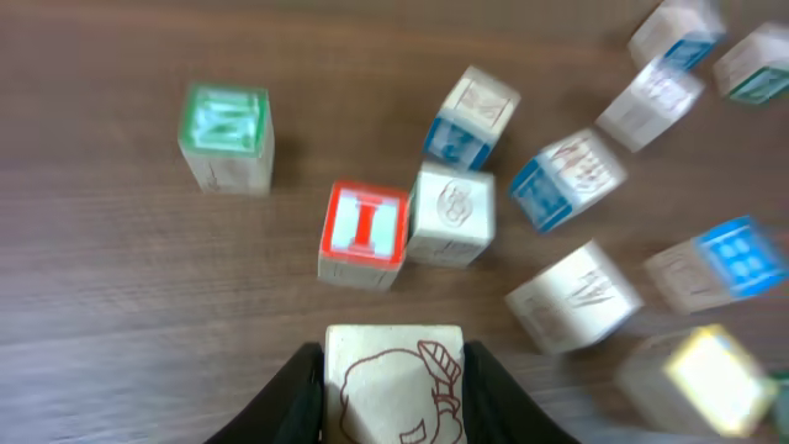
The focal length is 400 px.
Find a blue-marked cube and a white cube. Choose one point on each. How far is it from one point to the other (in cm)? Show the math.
Blue-marked cube: pixel (573, 173), depth ≈ 17.8 cm
White cube: pixel (571, 306), depth ≈ 14.9 cm
Offset across the image ≈ 5.5 cm
Depth offset = 17.8 − 14.9 = 2.9 cm
Straight-line distance = √(offset across the image² + depth offset²) = √(5.5² + 2.9²) = 6.2 cm
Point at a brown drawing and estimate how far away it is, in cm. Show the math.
Position in the image: (434, 423)
Edges: (340, 392), (454, 392)
Apparent size = 454 − 340 = 114 px
Real size ≈ 2.3 cm
Distance from the camera = focal length × real size / apparent size = 400 × 2.3 / 114 = 8.1 cm
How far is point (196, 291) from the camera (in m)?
0.156
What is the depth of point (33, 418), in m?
0.131
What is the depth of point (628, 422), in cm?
16.4
